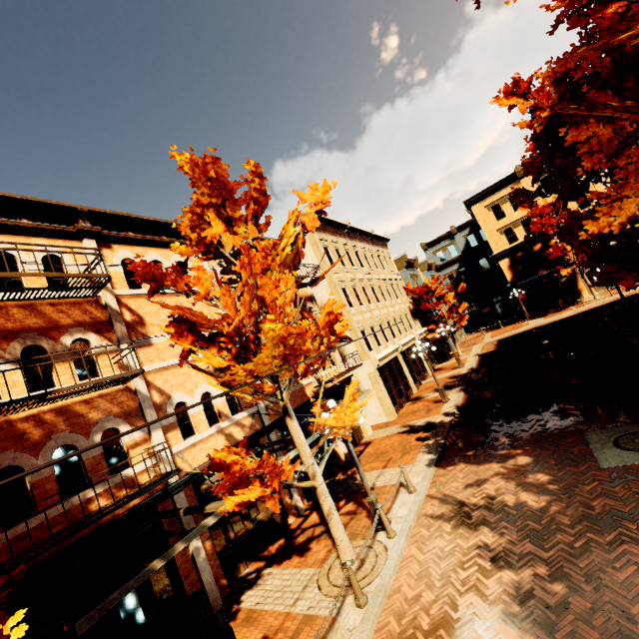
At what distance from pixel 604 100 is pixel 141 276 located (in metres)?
9.73

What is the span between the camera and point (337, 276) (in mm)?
20469

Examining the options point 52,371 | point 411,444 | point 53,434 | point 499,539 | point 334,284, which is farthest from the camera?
point 334,284

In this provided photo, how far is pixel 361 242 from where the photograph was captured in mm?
27000

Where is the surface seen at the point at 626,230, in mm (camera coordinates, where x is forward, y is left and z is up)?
(9398, -9031, 2629)

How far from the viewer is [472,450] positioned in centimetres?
1123

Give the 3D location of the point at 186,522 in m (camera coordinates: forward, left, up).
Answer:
(8.56, 3.57, -5.45)

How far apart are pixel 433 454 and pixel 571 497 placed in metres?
5.00

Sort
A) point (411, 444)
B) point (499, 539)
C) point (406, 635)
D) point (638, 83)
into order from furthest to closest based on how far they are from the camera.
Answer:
point (411, 444) > point (638, 83) > point (499, 539) > point (406, 635)

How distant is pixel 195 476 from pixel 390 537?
5663 mm

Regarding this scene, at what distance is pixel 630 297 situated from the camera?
2483 centimetres

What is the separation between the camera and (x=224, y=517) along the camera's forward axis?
383 inches

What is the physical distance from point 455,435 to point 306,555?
7.45 m

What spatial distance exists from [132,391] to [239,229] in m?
5.45

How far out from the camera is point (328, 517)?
7672 millimetres

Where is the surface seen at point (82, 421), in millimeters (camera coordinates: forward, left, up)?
(7801, 5790, -2499)

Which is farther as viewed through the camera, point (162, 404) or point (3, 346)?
point (162, 404)

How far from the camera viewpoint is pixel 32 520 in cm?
644

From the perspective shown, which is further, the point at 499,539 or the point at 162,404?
the point at 162,404

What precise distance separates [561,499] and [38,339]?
42.0 feet

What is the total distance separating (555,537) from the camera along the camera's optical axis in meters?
6.30

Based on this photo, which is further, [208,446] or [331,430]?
[208,446]

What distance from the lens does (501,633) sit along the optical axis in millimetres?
5004
